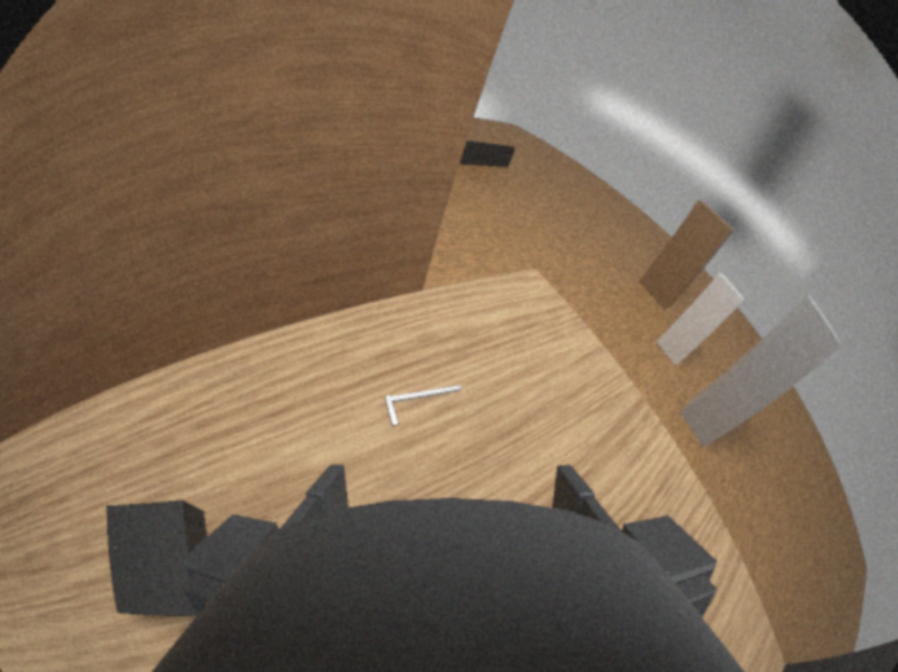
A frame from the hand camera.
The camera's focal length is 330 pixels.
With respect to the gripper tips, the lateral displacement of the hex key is 36 mm to the left.
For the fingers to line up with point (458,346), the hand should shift 8 mm to the right.
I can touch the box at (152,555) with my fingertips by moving 204 mm to the left, 85 mm down and 9 mm forward.
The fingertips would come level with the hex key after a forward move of 193 mm.
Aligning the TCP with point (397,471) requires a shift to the left.
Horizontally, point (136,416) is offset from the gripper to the left.
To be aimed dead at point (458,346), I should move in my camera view up.
